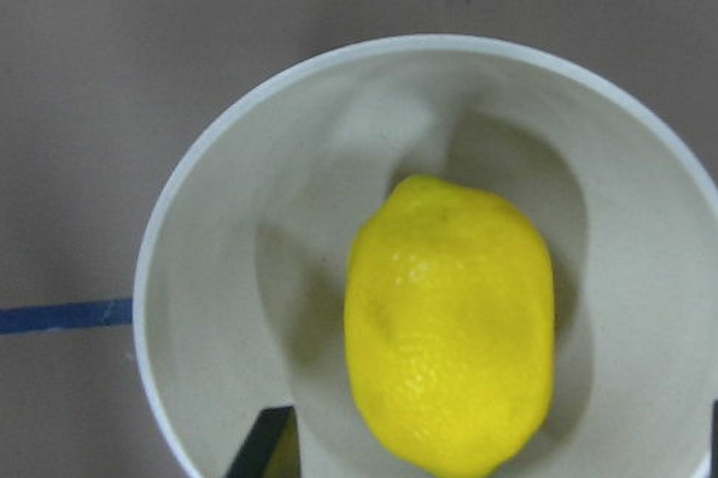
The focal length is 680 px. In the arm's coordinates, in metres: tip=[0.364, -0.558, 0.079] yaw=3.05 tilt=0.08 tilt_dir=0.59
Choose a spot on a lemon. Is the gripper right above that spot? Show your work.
Lemon: pixel (449, 306)
Going straight down, the gripper lands at: (499, 389)
Gap right in the image ~ -0.012 m
Gap up in the image ~ 0.022 m
Image right, in the arm's axes = (cos(yaw), sin(yaw)) = (cos(3.05), sin(3.05)) = (-0.996, 0.091)
Image up, in the arm's axes = (-sin(yaw), cos(yaw)) = (-0.091, -0.996)
Move = gap right * image right + gap up * image up = -0.012 * (-0.996, 0.091) + 0.022 * (-0.091, -0.996) = (0.010, -0.023) m
Goal = tip + move = (0.364, -0.558) + (0.010, -0.023) = (0.374, -0.581) m
Length of the move = sqrt(0.010**2 + (-0.023)**2) = 0.025 m
Lined up (within 0.02 m)? 0.025 >= 0.02, so no
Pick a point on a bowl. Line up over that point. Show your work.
Bowl: pixel (261, 211)
Going straight down, the gripper lands at: (499, 389)
Gap right in the image ~ -0.069 m
Gap up in the image ~ 0.041 m
Image right, in the arm's axes = (cos(yaw), sin(yaw)) = (cos(3.05), sin(3.05)) = (-0.996, 0.091)
Image up, in the arm's axes = (-sin(yaw), cos(yaw)) = (-0.091, -0.996)
Move = gap right * image right + gap up * image up = -0.069 * (-0.996, 0.091) + 0.041 * (-0.091, -0.996) = (0.065, -0.047) m
Goal = tip + move = (0.364, -0.558) + (0.065, -0.047) = (0.429, -0.605) m
Length of the move = sqrt(0.065**2 + (-0.047)**2) = 0.080 m
Lined up already (within 0.02 m)? 0.080 >= 0.02, so no
